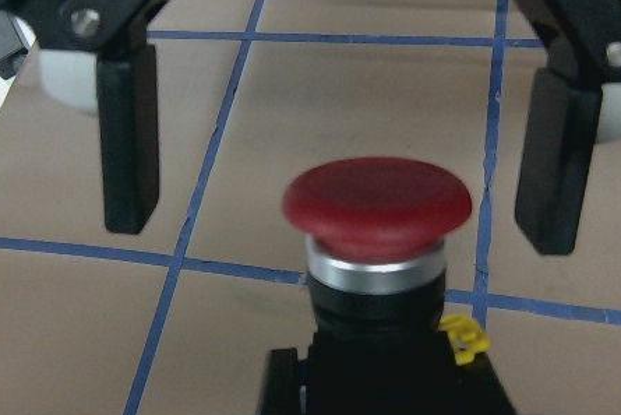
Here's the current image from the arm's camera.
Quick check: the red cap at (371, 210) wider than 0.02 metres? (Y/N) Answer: Y
